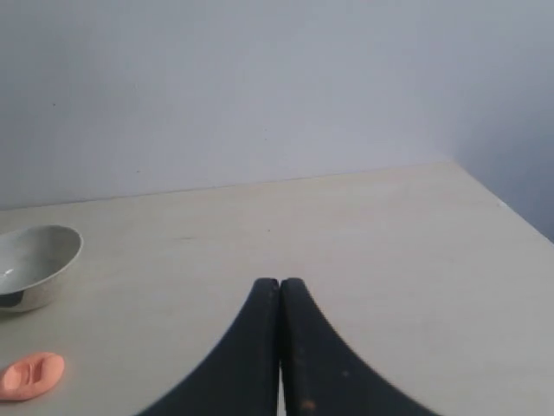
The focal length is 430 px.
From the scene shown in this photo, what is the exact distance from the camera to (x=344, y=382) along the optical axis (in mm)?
69

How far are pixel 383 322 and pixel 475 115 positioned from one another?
1.402 ft

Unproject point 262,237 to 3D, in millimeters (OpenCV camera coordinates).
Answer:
(-18, 63, 582)

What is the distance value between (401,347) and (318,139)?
36.3cm

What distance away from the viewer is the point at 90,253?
1.854ft

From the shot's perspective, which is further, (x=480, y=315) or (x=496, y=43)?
(x=496, y=43)

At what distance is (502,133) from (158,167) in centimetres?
57.6

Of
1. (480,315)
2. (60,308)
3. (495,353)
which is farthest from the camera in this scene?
(60,308)

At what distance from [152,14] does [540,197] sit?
757 mm

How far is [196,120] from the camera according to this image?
64.2cm

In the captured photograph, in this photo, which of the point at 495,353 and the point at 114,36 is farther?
the point at 114,36

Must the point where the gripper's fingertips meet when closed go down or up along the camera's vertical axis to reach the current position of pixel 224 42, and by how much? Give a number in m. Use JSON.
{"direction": "up", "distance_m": 0.235}

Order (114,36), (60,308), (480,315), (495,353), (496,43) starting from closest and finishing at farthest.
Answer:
1. (495,353)
2. (480,315)
3. (60,308)
4. (114,36)
5. (496,43)

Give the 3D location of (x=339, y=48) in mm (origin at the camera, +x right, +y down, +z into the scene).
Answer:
(91, -202, 611)

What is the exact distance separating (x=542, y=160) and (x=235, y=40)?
58.8cm

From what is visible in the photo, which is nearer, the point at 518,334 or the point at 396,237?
the point at 518,334

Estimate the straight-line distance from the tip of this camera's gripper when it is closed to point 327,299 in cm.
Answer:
36.9

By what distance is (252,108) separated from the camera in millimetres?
643

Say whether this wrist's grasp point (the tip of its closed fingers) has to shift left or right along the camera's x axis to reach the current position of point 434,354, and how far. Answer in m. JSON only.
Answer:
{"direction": "right", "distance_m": 0.147}

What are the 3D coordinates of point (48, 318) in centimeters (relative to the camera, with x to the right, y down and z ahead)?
(-24.6, 13.8, 46.7)

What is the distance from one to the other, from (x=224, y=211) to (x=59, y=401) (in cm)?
32.5

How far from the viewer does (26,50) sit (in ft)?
1.834

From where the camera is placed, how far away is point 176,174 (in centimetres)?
68.7

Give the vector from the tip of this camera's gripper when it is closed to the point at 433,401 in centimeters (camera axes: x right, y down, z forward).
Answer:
(13.2, 14.4, 24.4)

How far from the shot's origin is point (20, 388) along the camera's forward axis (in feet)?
1.231

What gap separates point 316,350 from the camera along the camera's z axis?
0.080m

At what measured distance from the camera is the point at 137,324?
0.454 m
